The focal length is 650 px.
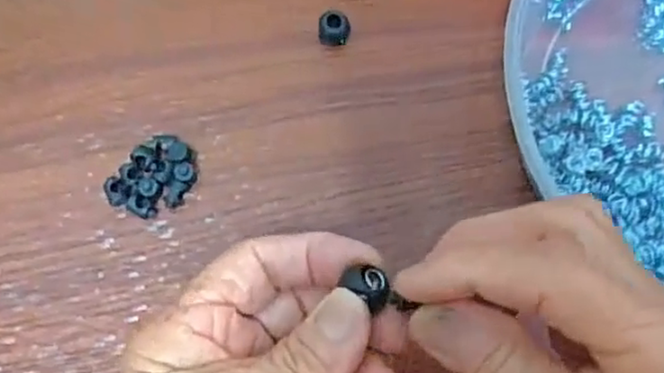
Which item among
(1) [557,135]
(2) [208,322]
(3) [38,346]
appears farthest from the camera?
(1) [557,135]

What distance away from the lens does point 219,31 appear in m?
0.331

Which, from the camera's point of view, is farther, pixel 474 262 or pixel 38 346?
pixel 38 346

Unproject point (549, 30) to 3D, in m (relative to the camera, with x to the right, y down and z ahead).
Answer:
(0.108, -0.078, 0.330)

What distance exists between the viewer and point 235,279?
0.205m

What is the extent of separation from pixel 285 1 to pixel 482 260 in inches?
8.02

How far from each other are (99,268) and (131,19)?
0.128 metres

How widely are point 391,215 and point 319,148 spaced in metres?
0.047

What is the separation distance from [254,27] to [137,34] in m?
0.059

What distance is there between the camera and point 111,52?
12.82 inches

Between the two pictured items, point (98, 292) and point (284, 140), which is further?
point (284, 140)

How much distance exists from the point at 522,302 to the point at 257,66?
0.658 feet

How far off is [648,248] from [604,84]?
8.6cm

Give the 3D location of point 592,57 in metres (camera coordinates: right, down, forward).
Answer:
(0.130, -0.064, 0.328)

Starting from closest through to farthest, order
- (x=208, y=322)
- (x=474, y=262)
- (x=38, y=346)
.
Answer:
(x=474, y=262), (x=208, y=322), (x=38, y=346)

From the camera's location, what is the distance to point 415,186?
30.0cm

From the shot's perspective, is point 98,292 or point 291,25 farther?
point 291,25

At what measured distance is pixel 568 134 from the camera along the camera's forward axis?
0.305 meters

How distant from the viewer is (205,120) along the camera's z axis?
1.031ft

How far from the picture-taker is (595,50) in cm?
33.0

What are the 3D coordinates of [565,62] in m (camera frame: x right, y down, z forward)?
(0.114, -0.060, 0.322)

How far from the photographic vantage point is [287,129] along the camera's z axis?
1.022 feet

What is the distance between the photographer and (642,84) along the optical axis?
1.062 feet
